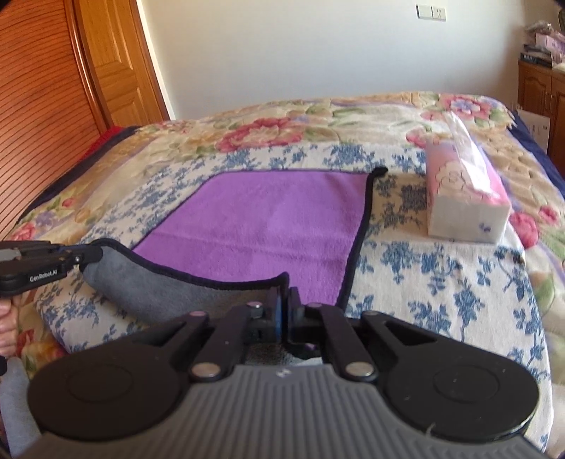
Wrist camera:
> How much distance separates the camera from the bed seen at [353, 126]?
[A] 14.4 inches
[B] 24.3 inches
B
> At what distance from the camera does point [134, 253] appear?
[A] 4.1 inches
[B] 9.7 inches
[C] 6.3 inches
B
> What's the camera's distance to the towel seen at [277, 226]?
[A] 6.7 inches
[B] 12.2 inches
B
> Which is farther out, the wooden door seen at [117, 60] or point [460, 104]?
[A] the wooden door seen at [117, 60]
[B] point [460, 104]
A
> How far is point [166, 165] from where the picture was taken?
[A] 53.8 inches
[B] 25.7 inches
B
> Is it the case that point [191, 319] is closer to the camera than point [233, 176]?
[A] Yes
[B] No
A
> What depth does the camera see point [363, 157] at?
[A] 24.4 inches
[B] 17.1 inches
B
